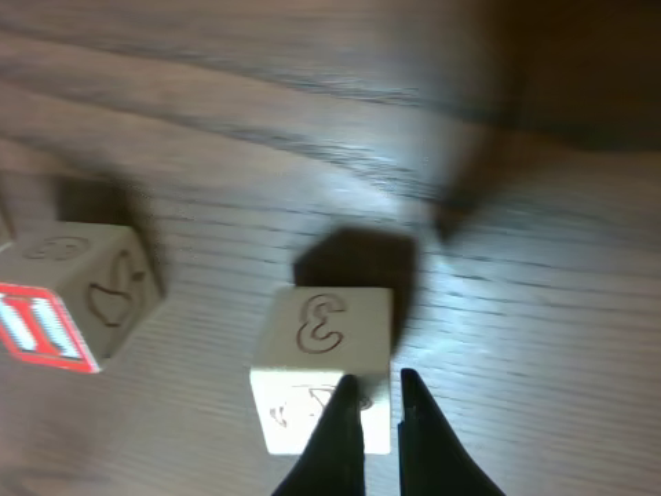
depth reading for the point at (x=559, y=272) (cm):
9.9
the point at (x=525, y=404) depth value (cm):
12.5
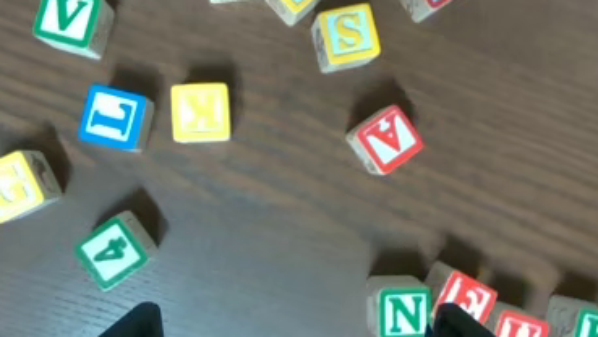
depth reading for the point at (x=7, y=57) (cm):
29.9
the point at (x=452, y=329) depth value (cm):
8.4
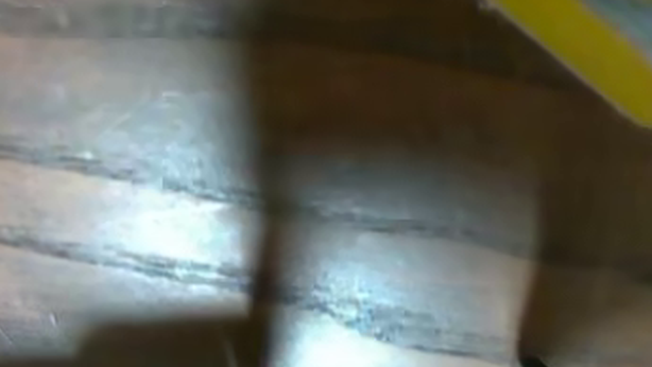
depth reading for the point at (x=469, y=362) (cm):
9.7
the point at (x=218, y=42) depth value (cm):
7.6
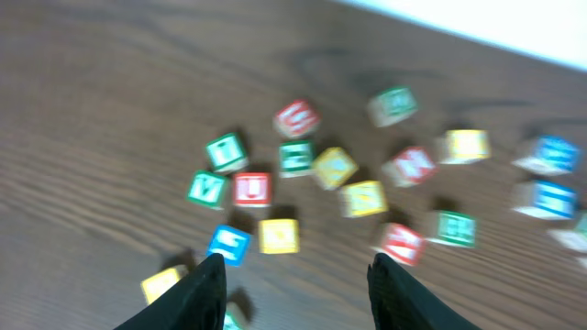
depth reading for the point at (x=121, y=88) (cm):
33.0
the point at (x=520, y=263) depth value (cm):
30.9
